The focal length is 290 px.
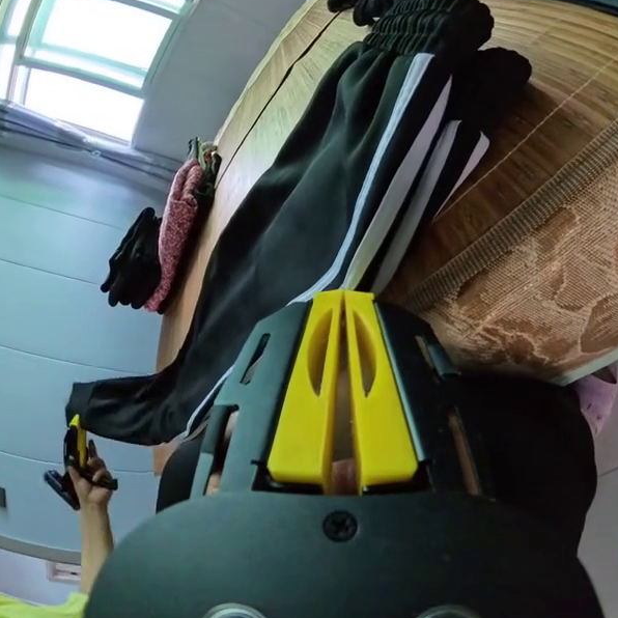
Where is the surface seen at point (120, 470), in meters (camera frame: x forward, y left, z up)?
(1.680, 1.396, -1.136)

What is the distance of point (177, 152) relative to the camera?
2.800 metres

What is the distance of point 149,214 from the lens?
147.2cm

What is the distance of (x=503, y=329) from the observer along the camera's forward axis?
18.7cm

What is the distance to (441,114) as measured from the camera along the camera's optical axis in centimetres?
13.1

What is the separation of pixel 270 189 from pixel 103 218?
3022 mm

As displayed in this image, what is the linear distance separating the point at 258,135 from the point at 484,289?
0.896 m

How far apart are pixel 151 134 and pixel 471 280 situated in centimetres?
351.0

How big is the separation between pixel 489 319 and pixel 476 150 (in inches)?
4.76

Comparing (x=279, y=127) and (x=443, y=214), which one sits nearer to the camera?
(x=443, y=214)

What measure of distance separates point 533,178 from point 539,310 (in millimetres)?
95

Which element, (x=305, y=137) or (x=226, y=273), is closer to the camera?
(x=305, y=137)

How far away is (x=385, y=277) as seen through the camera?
19.1 centimetres

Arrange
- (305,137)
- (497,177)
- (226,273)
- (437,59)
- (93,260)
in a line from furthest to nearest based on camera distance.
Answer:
1. (93,260)
2. (226,273)
3. (305,137)
4. (497,177)
5. (437,59)

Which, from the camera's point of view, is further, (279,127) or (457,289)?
(279,127)

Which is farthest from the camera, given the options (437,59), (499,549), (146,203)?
(146,203)

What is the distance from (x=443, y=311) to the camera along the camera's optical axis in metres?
0.208

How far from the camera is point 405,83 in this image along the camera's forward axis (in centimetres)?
13.4

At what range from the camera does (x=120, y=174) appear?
9.210 feet

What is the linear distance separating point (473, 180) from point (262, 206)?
361mm

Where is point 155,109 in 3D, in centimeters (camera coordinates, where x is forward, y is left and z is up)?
(232.1, 161.4, 197.0)

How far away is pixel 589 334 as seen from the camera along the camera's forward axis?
16.6 centimetres

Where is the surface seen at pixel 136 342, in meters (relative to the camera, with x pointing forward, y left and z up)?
(2.180, 1.431, -0.270)
